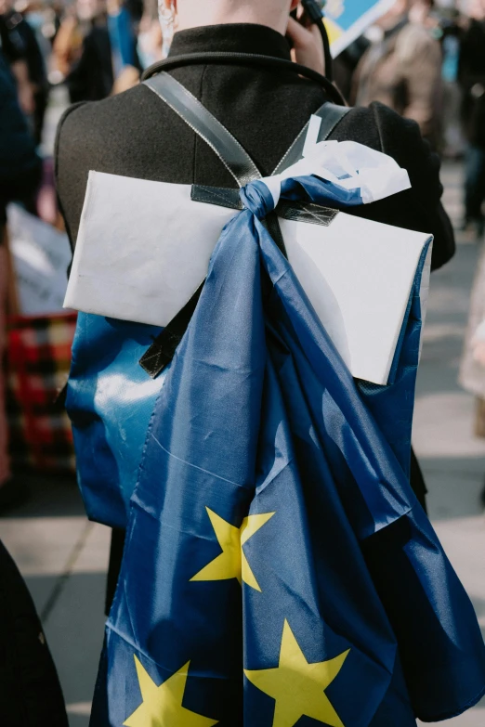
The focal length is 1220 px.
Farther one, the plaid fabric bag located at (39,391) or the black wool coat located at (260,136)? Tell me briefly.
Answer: That's the plaid fabric bag.
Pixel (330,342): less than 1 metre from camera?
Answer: no
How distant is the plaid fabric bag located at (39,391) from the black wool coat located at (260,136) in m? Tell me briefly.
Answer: About 1.3 metres apart.
